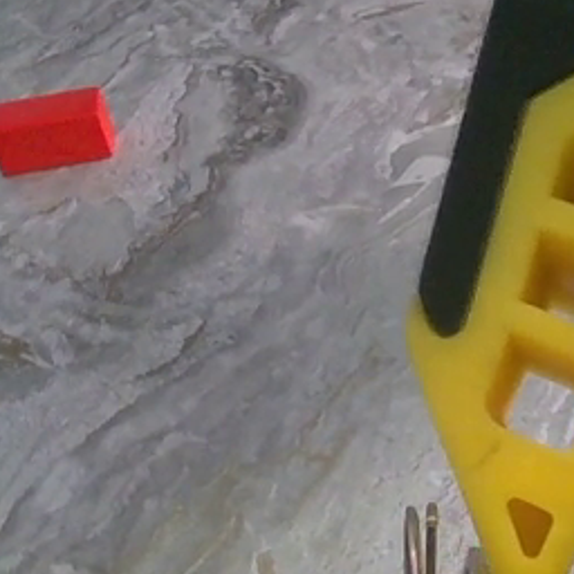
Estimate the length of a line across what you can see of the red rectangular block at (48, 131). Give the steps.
True size ≈ 3.8 cm
Opposite edges: (42, 96), (56, 167)
Size in the image = √((56 - 42)² + (167 - 96)²) = 72 px
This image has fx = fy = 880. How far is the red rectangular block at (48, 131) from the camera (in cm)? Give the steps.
Depth = focal length × true size / size in the image = 880 × 3.8 / 72 = 46.4 cm
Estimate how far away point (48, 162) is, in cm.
47.6
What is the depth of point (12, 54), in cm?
58.0
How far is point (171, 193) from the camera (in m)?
0.45
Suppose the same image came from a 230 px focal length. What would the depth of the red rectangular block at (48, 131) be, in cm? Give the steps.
Depth = focal length × true size / size in the image = 230 × 3.8 / 72 = 12.1 cm
